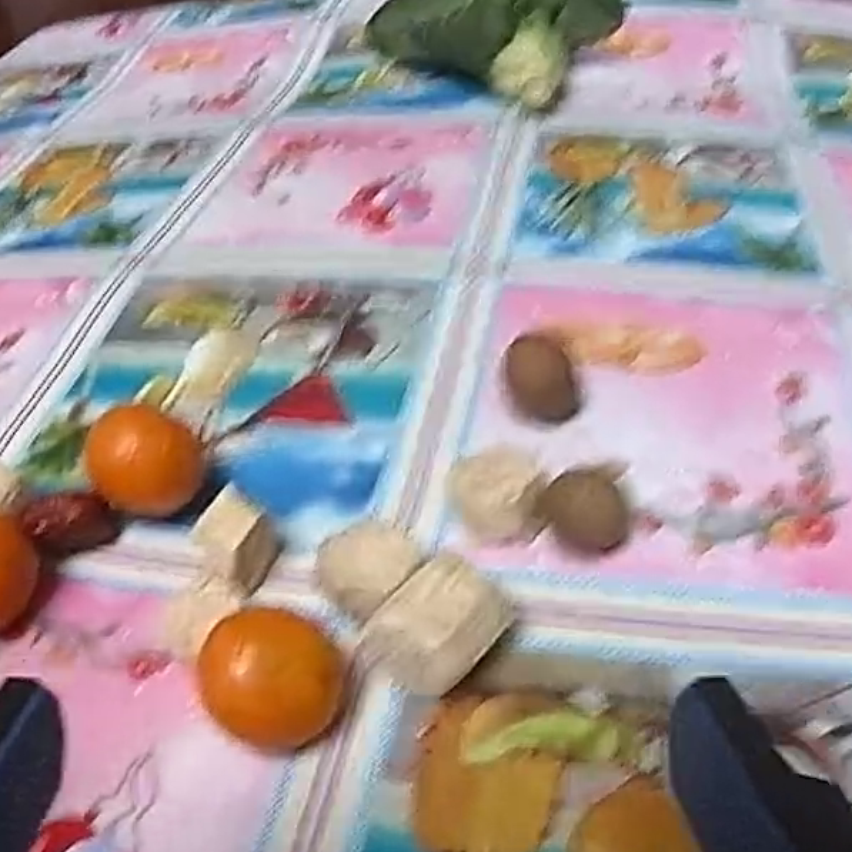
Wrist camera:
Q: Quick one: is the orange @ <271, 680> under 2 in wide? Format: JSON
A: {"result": true}
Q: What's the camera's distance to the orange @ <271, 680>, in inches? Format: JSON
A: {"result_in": 7.1}
